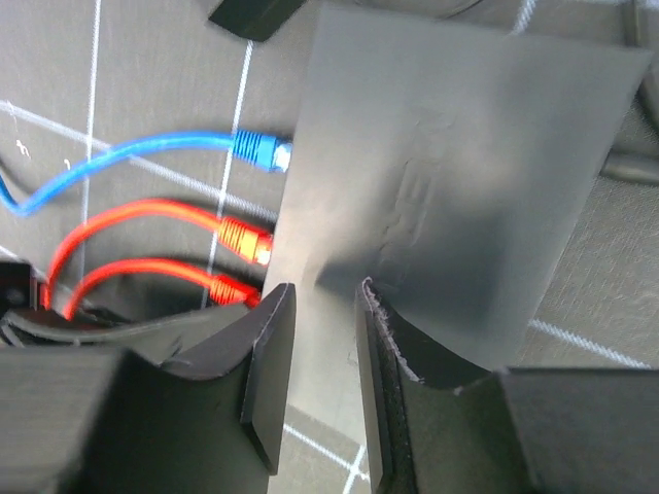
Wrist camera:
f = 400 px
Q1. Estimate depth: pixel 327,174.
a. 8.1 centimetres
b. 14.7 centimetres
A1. b

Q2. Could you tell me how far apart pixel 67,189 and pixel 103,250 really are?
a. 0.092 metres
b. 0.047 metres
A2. b

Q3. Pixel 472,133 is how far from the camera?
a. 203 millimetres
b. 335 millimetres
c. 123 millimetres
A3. c

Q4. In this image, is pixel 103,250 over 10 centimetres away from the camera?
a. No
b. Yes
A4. b

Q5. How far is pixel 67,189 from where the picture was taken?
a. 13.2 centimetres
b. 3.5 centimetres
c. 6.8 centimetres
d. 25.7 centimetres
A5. d

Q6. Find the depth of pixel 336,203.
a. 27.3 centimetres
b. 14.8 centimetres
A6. b

